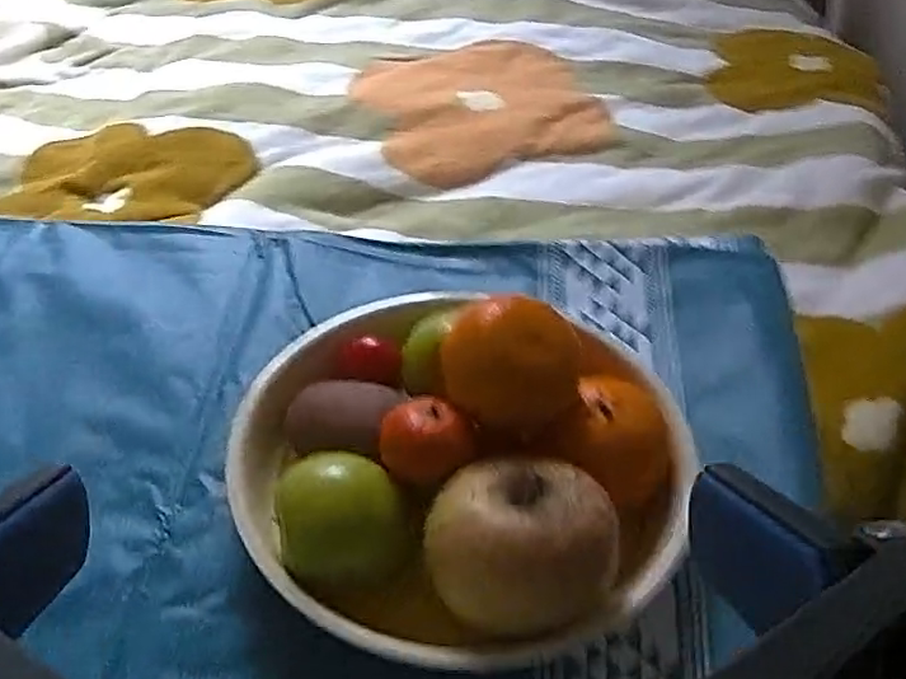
the green apple at (343, 520)_width (cm): 4.9
real distance the big orange at (506, 354) to the green apple at (343, 520) (cm): 9.1
distance from camera to the big orange at (506, 354) (cm): 37.1
breadth of the big orange at (506, 354) (cm): 5.6
